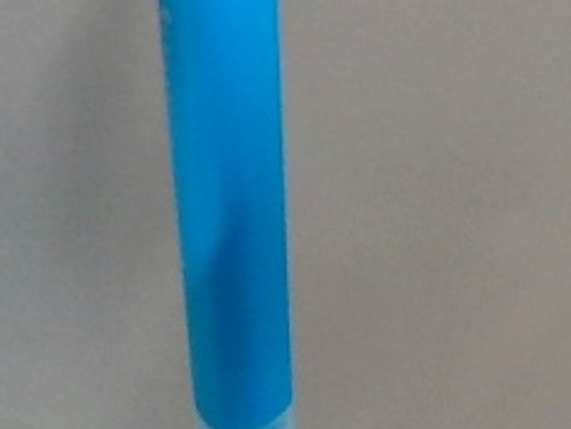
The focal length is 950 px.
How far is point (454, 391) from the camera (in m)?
0.395
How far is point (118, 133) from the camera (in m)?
0.310
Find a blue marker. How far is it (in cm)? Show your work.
Position in the image: (219, 113)
Edge pixels: (173, 145), (285, 140)
Size in the image = √((285 - 173)² + (145 - 140)²) = 112 px
Physical size ≈ 1.3 cm
Distance = focal length · physical size / size in the image = 950 · 1.3 / 112 = 11.0 cm
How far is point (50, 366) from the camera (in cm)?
34.8
